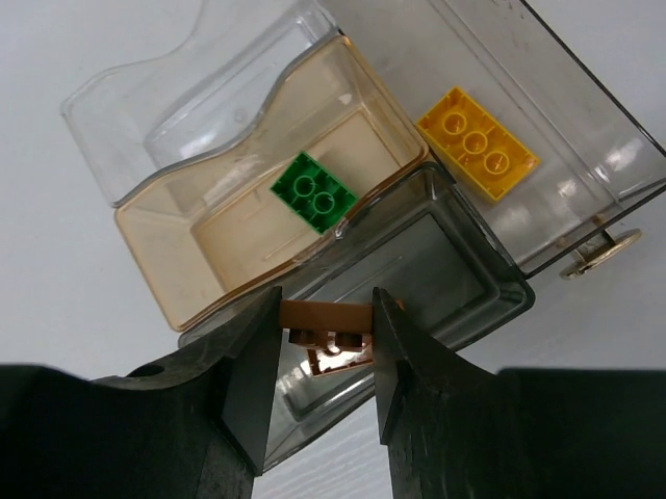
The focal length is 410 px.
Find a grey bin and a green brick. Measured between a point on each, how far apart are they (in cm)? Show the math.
Grey bin: pixel (459, 260), depth ≈ 24.2 cm
Green brick: pixel (314, 193), depth ≈ 24.6 cm
Gap in the image plane ≈ 9.5 cm
Depth gap = 24.6 - 24.2 = 0.4 cm
Straight-line distance = √(gap in the image plane² + depth gap²) = √(9.5² + 0.4²) = 9.5 cm
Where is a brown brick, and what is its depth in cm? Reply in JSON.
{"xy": [313, 311], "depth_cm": 13.6}
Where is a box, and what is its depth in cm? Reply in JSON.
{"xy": [156, 114], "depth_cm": 30.4}
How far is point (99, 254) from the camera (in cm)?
30.5
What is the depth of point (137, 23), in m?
0.319
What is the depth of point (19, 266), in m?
0.322
